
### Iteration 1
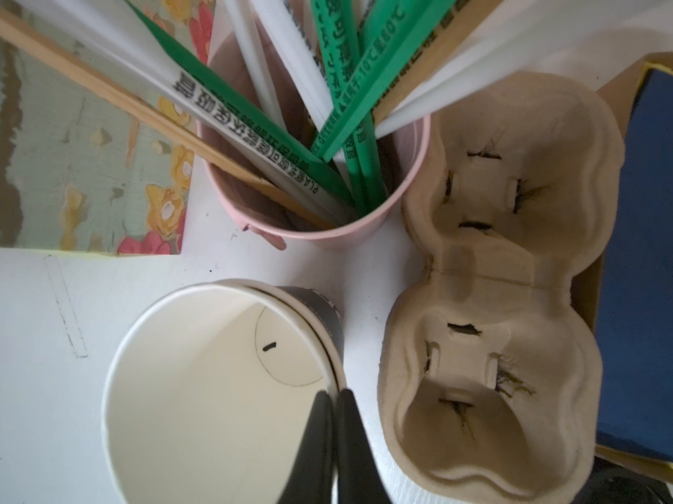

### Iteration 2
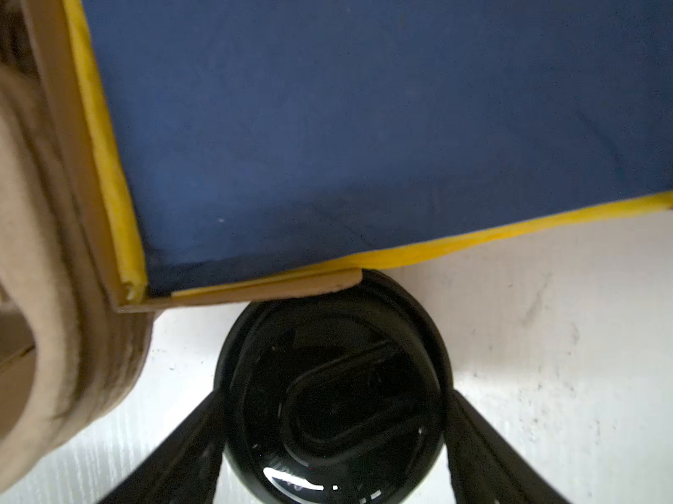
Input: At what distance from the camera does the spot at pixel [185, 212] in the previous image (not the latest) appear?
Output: 23.5 centimetres
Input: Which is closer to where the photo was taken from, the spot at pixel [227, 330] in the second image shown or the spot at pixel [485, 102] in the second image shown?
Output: the spot at pixel [485, 102] in the second image shown
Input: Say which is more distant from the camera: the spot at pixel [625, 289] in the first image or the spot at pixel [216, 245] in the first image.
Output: the spot at pixel [216, 245] in the first image
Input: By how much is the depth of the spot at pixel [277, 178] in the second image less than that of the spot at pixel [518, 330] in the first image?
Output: 9.9 centimetres
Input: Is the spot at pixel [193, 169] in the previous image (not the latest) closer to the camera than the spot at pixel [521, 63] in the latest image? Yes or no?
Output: no
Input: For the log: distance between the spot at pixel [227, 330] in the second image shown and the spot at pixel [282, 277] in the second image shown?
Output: 6.8 centimetres
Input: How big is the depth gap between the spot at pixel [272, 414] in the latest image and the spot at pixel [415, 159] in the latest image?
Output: 2.4 centimetres
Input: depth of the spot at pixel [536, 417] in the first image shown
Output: 15.7 centimetres
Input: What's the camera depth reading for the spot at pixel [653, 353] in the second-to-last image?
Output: 15.8 centimetres
